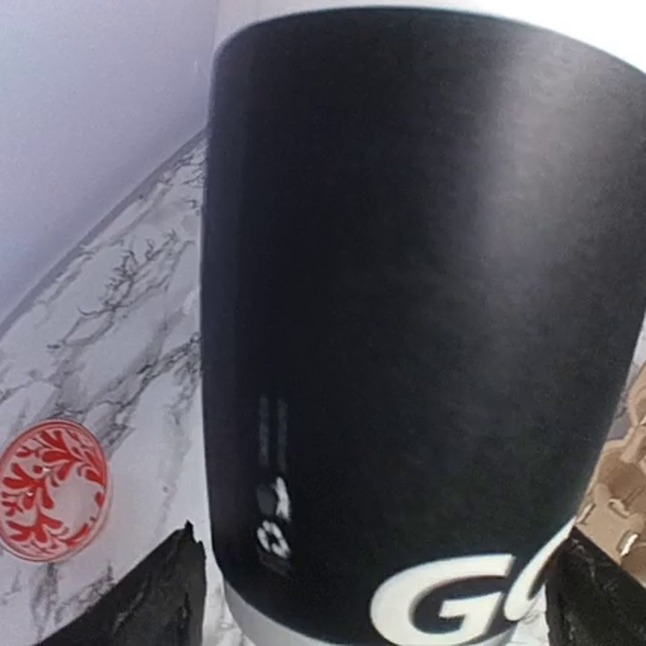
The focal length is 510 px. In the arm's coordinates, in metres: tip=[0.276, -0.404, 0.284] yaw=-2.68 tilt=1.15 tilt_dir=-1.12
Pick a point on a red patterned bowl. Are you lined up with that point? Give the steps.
Red patterned bowl: at (49, 483)
Spot straight below the gripper: (374, 559)
Gap right in the picture ~ -0.267 m
Gap up in the picture ~ 0.092 m
Picture right, in the arm's axes = (cos(yaw), sin(yaw)) = (cos(-2.68), sin(-2.68)) = (-0.895, -0.445)
Picture up, in the arm's axes = (-sin(yaw), cos(yaw)) = (0.445, -0.895)
Move = gap right * picture right + gap up * picture up = -0.267 * (-0.895, -0.445) + 0.092 * (0.445, -0.895) = (0.280, 0.036) m
New position = tip + move = (0.276, -0.404) + (0.280, 0.036) = (0.556, -0.368) m
Distance to move = sqrt(0.280**2 + 0.036**2) = 0.282 m
Lined up (within 0.02 m)? 0.282 >= 0.02, so no
